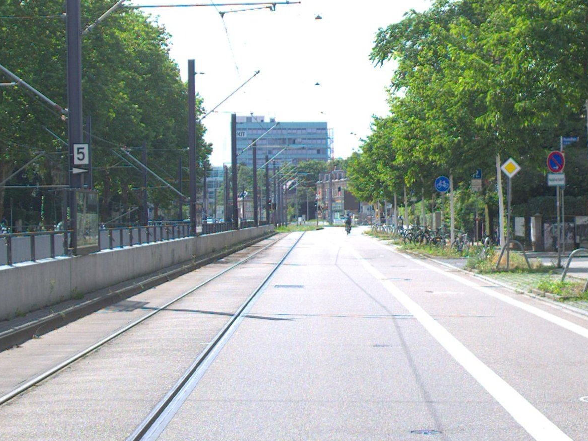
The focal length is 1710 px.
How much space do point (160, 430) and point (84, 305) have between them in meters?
14.7

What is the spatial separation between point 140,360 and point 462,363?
3426 millimetres

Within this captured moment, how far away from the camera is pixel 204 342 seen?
20774mm

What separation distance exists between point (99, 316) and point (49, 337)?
4754 mm

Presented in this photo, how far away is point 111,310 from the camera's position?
28.1m

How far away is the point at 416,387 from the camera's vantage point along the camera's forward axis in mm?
15571

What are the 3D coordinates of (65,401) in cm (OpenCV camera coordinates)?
(-192, 151, 1434)

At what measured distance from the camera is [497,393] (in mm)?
15108

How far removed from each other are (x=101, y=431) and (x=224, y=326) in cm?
1162

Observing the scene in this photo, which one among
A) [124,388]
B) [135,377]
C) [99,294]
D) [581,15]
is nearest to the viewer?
[124,388]

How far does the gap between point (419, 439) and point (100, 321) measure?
1389 centimetres

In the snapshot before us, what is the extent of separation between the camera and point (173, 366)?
17.7 m

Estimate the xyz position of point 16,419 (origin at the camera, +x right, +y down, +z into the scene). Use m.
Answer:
(-2.13, 1.52, 13.11)

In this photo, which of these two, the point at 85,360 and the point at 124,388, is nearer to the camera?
the point at 124,388

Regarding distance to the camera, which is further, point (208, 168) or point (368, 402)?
point (208, 168)

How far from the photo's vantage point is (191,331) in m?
22.7

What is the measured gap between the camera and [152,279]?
1491 inches

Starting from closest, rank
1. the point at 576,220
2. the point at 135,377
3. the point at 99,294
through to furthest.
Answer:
1. the point at 135,377
2. the point at 99,294
3. the point at 576,220

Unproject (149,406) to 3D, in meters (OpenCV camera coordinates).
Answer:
(-1.18, 1.50, 13.90)

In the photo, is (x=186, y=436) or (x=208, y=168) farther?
(x=208, y=168)

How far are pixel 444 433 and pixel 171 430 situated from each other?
2.00 metres

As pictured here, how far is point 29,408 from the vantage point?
45.7 ft

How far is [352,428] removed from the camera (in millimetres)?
12543
